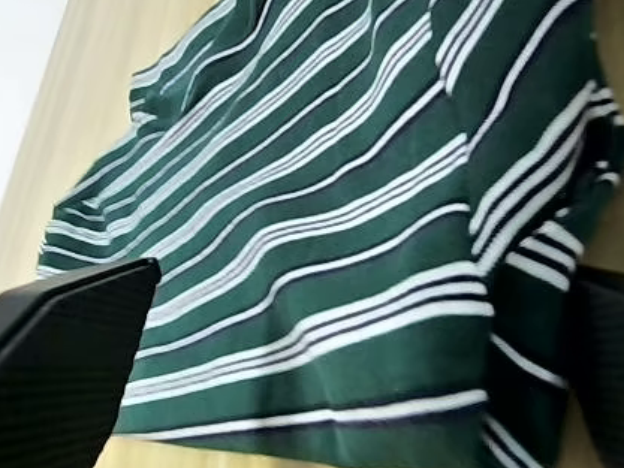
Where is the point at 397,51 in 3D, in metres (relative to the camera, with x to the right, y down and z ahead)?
(0.027, -0.057, 0.140)

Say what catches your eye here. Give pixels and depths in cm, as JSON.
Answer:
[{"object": "striped fabric", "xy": [371, 183], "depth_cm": 13.3}]

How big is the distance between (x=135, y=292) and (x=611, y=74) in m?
0.12

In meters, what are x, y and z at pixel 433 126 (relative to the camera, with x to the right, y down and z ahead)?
(0.033, -0.029, 0.120)

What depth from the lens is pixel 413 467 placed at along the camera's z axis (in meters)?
0.09

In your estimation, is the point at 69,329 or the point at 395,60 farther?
the point at 395,60

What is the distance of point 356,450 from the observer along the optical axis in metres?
0.10

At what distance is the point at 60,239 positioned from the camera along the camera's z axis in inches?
11.46

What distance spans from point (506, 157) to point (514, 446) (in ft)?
0.19

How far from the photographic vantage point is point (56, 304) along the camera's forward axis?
0.07 m

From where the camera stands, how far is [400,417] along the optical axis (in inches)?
3.64

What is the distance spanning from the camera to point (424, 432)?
0.09 meters

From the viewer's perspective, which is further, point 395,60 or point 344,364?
point 395,60

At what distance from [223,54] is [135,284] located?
0.19 meters

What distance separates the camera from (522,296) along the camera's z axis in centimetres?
8.8

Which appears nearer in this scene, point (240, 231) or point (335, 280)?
point (335, 280)

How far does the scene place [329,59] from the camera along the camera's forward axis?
0.17m

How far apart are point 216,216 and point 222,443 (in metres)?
0.09
